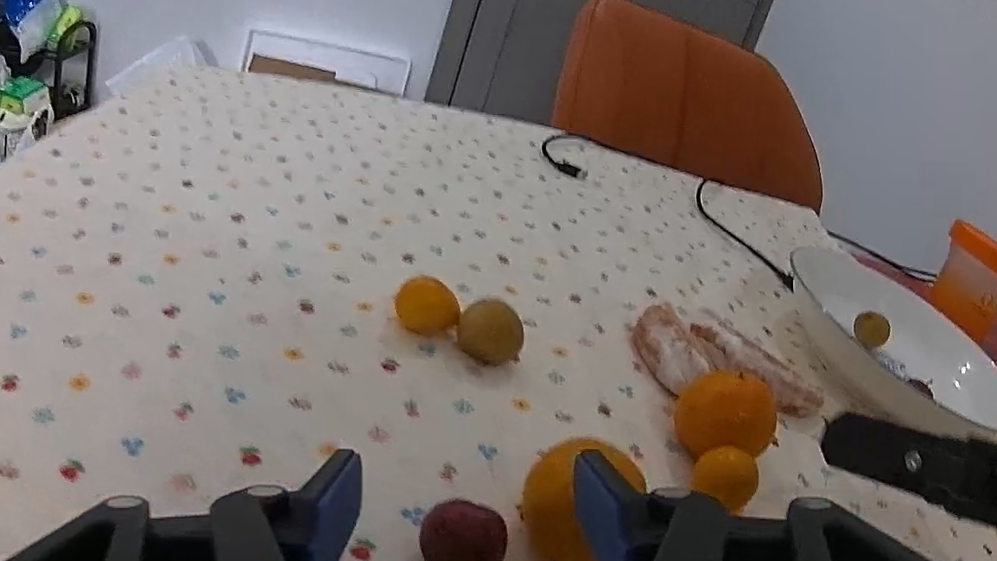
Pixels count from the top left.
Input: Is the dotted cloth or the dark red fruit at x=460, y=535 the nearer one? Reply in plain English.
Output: The closer one is the dark red fruit.
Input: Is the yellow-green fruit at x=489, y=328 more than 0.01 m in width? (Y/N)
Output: Y.
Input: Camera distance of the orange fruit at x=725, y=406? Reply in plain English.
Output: Its depth is about 0.240 m.
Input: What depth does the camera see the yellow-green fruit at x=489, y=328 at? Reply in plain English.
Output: Estimated at 0.262 m.
